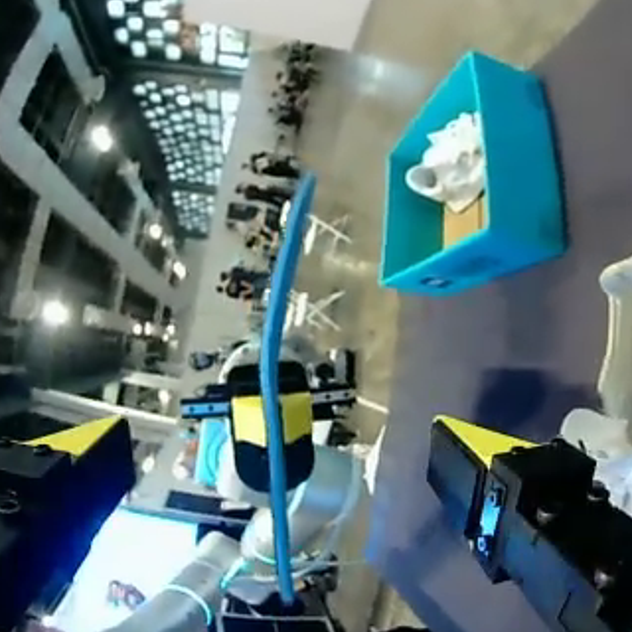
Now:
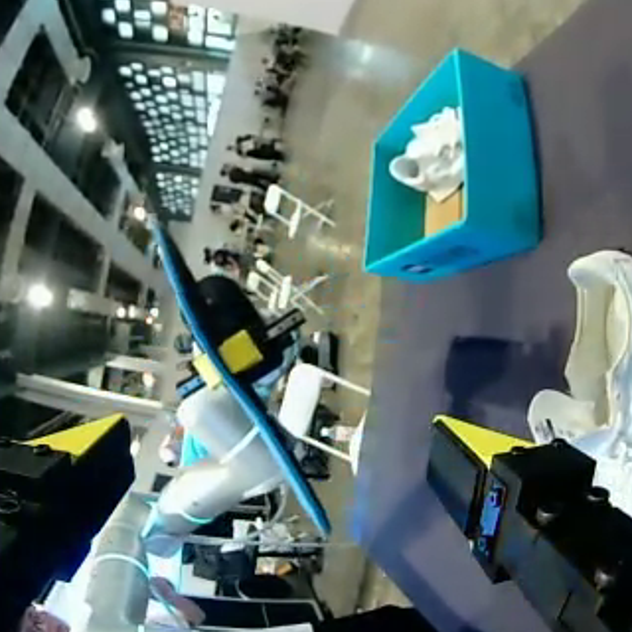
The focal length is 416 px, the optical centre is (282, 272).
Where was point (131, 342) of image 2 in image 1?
[147, 359]
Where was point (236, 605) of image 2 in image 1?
[247, 622]
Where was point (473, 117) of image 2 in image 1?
[491, 120]
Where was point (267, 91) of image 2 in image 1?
[281, 109]
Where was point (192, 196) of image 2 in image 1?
[208, 214]
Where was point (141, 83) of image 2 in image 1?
[155, 102]
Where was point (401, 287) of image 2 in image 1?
[420, 301]
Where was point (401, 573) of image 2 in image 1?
[416, 597]
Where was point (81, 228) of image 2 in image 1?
[97, 245]
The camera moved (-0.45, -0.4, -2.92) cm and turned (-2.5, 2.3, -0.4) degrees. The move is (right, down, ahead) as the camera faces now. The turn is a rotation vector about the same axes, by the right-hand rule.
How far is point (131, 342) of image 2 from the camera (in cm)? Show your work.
Same point in image 1: (147, 359)
Lens distortion: too large to triangulate
Depth by eye ≈ 749.3 cm
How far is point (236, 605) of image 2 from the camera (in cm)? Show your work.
Same point in image 1: (247, 622)
Lens distortion: too large to triangulate
Depth by eye ≈ 240.1 cm
